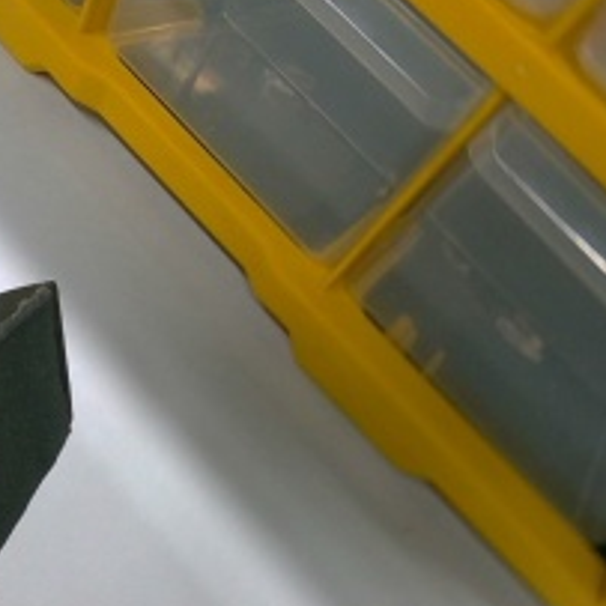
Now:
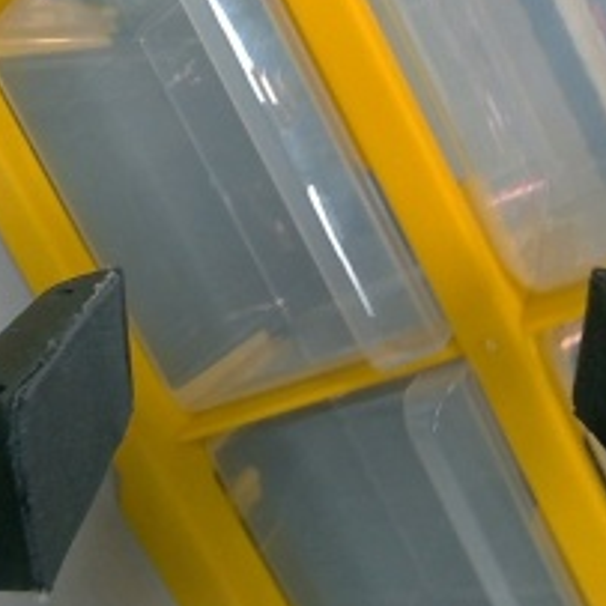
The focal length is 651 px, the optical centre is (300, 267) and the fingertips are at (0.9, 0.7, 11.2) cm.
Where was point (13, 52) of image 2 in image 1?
[128, 34]
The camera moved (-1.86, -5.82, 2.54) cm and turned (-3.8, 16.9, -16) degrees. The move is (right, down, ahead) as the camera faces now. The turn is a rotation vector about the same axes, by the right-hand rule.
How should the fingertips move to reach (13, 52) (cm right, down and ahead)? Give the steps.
Match in image 1: (128, 34)
Lens distortion: small
With the camera's turn undone = (128, 34) rotated by (3.8, -16.9, 16) degrees = (-15, -121)
Parallax in y = -121 - 52 = -173 px
Pixels from centre = -121 - 267 = -388 px
Depth = (focal length * move down - pixels from centre * move ahead) / parallax = (651 * (-5.82) - (-388) * 2.54) / (-173) = (-3788.82 - (-985.52)) / (-173) = -2803.3 / (-173) = 16.2 cm
Right of the camera = (x - centre x) * depth / focal length = (13 - 300) * 16.2 / 651 = -7.1 cm
Down from the camera = (y - centre y) * depth / focal length = (52 - 267) * 16.2 / 651 = -5.4 cm
Offset = (right, down, depth) - fingertips = (-7.1, -5.4, 16.2) - (0.9, 0.7, 11.2) = (-8.0, -6.1, 5.0) cm
Between the fingers? no
